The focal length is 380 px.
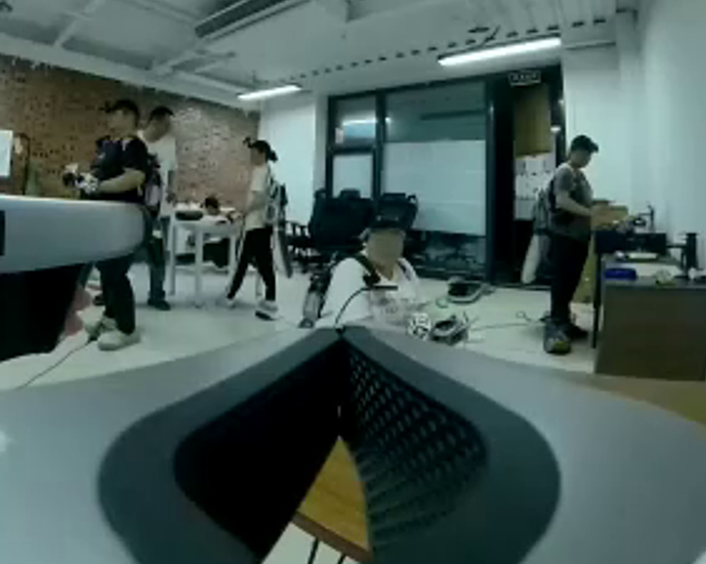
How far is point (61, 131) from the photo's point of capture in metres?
3.666

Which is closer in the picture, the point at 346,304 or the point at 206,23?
the point at 346,304

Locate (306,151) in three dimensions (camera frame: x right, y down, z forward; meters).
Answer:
(-0.647, -1.762, 4.968)

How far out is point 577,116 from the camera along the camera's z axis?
3198 mm

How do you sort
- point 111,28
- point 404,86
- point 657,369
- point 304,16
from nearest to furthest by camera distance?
1. point 657,369
2. point 304,16
3. point 111,28
4. point 404,86

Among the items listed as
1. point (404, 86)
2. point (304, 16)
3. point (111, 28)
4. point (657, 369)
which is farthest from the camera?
point (404, 86)

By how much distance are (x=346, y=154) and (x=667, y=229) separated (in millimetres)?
3943

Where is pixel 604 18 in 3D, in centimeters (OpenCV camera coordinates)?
(250.7, -233.0, 263.9)

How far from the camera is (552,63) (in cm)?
339.5

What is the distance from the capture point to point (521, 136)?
3.934 meters

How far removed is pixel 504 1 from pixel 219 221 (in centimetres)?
332.5

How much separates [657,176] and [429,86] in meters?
2.995

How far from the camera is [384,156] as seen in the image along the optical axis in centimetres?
484.9

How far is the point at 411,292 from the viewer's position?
1.785m

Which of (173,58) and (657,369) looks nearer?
(657,369)

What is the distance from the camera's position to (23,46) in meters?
2.985

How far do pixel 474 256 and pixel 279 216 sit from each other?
244.7 cm

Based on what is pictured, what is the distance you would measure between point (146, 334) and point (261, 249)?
3.712 ft

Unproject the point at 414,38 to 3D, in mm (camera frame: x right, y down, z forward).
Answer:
(681, -2523, 3404)

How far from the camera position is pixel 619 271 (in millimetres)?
1484

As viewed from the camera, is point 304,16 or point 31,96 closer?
point 304,16

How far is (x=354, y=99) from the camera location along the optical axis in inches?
192.40

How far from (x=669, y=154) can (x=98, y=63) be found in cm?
588.3
